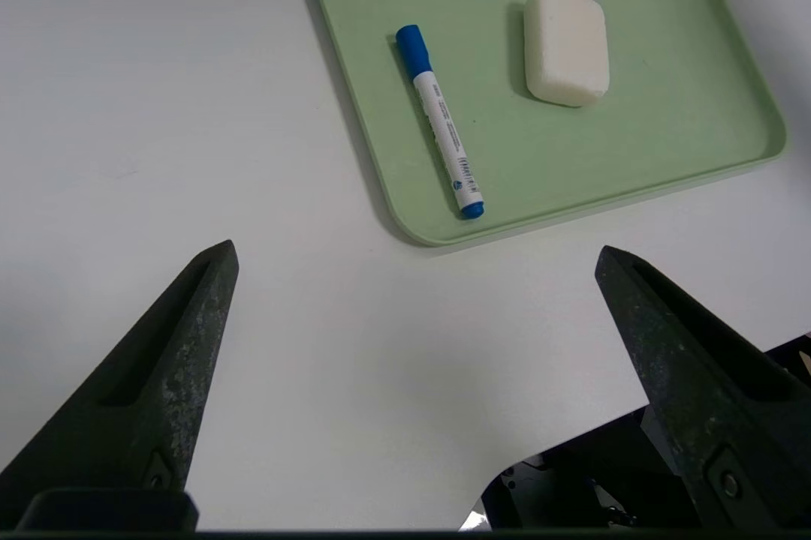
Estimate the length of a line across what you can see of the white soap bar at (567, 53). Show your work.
Actual span ≈ 6.4 cm
Edge pixels: (524, 53), (607, 53)
Span in the image = 607 - 524 = 83 px
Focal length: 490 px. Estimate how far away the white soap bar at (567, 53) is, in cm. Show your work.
Depth = focal length × actual span / span in the image = 490 × 6.4 / 83 = 37.8 cm
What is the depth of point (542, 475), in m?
0.312
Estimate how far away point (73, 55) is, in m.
0.293
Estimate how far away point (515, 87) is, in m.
0.369
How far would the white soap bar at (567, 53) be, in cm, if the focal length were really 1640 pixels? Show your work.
Depth = focal length × actual span / span in the image = 1640 × 6.4 / 83 = 126.5 cm
